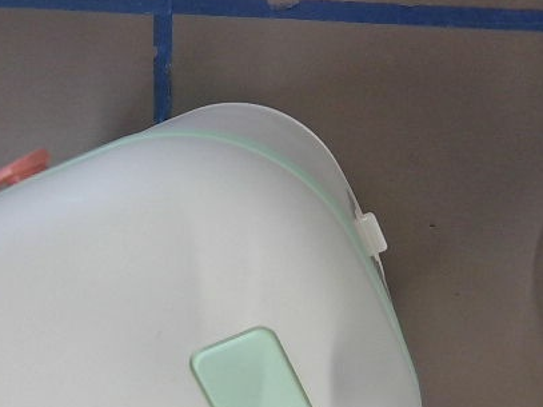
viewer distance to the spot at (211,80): 0.333m.
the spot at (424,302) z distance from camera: 0.355m.
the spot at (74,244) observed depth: 0.169m.
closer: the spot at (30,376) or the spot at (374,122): The spot at (30,376).
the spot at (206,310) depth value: 0.167m.
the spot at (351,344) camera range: 0.174m.
